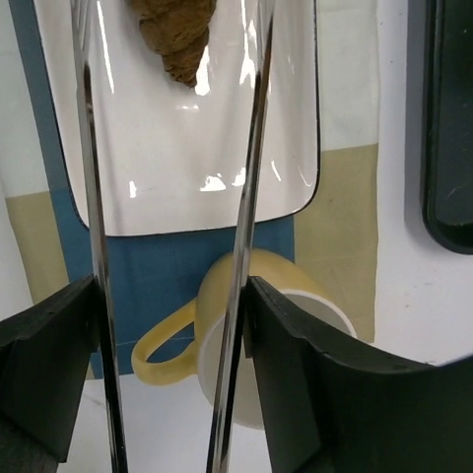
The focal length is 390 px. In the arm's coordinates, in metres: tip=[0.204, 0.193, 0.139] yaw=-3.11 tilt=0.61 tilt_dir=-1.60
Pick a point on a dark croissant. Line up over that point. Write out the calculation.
Dark croissant: pixel (176, 34)
Going straight down, the gripper lands at: (171, 222)
Error right in the image ≈ 0.003 m
Error up in the image ≈ 0.105 m
Image right, in the arm's axes = (cos(yaw), sin(yaw)) = (cos(-3.11), sin(-3.11)) = (-1.000, -0.032)
Image up, in the arm's axes = (-sin(yaw), cos(yaw)) = (0.032, -1.000)
Move = error right × image right + error up × image up = 0.003 × (-1.000, -0.032) + 0.105 × (0.032, -1.000) = (0.000, -0.105) m
Target = tip + move = (0.204, 0.193) + (0.000, -0.105) = (0.204, 0.088) m
Distance to move = √(0.000² + (-0.105)²) = 0.105 m
Lined up to begin with (within 0.02 m)? 0.105 ≥ 0.02, so no
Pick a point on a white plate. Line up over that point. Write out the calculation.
White plate: pixel (187, 148)
Going straight down, the gripper lands at: (171, 222)
Error right in the image ≈ 0.010 m
Error up in the image ≈ 0.046 m
Image right, in the arm's axes = (cos(yaw), sin(yaw)) = (cos(-3.11), sin(-3.11)) = (-1.000, -0.032)
Image up, in the arm's axes = (-sin(yaw), cos(yaw)) = (0.032, -1.000)
Move = error right × image right + error up × image up = 0.010 × (-1.000, -0.032) + 0.046 × (0.032, -1.000) = (-0.009, -0.046) m
Target = tip + move = (0.204, 0.193) + (-0.009, -0.046) = (0.195, 0.147) m
Distance to move = √((-0.009)² + (-0.046)²) = 0.047 m
Lined up to begin with (within 0.02 m)? 0.047 ≥ 0.02, so no
